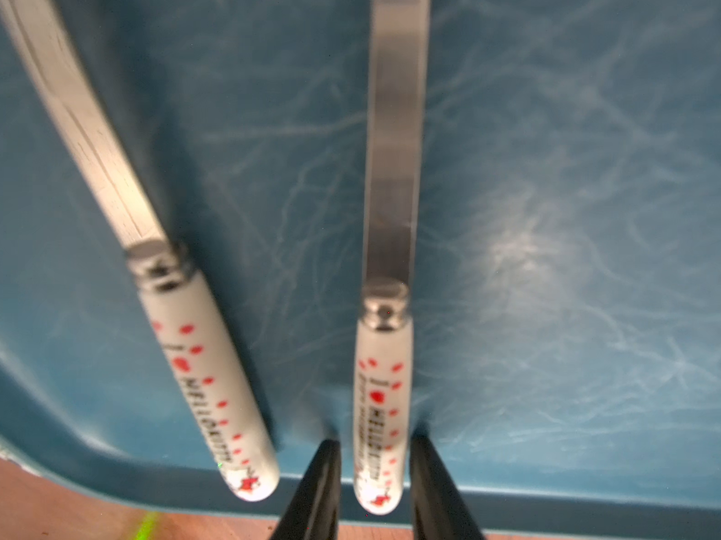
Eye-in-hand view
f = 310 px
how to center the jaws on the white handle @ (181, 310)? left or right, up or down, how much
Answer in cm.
left by 3.6; up by 5.7
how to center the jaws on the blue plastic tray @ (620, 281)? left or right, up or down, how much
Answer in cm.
right by 4.5; up by 6.0
